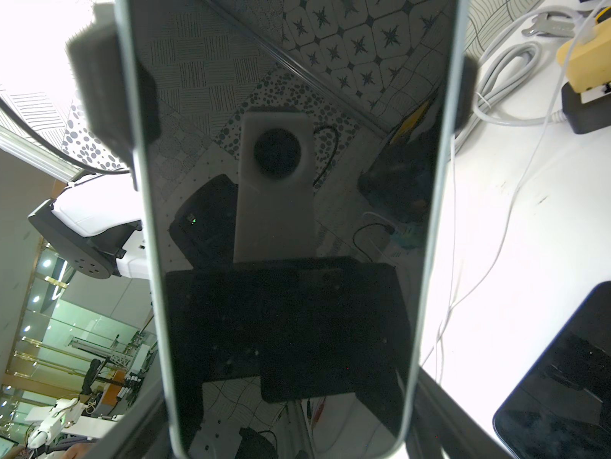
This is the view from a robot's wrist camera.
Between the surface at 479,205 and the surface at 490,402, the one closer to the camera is the surface at 490,402.
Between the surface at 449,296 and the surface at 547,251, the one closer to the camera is the surface at 547,251.
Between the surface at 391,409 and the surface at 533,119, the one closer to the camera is the surface at 391,409.
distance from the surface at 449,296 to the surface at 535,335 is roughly 8.3 cm
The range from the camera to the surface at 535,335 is 24.1 cm.
